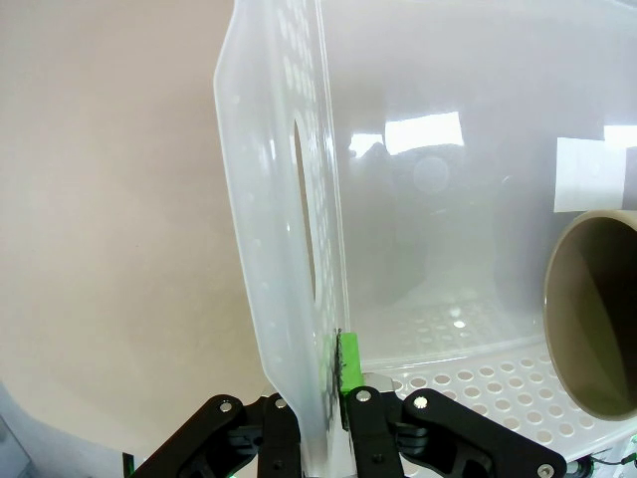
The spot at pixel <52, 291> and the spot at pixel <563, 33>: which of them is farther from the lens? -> spot at pixel <52, 291>
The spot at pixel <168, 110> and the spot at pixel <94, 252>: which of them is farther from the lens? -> spot at pixel <94, 252>
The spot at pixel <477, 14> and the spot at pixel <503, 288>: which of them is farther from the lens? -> spot at pixel <503, 288>
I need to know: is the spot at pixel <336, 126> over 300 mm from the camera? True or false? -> false
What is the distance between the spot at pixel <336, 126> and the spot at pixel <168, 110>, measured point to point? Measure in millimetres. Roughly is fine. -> 87
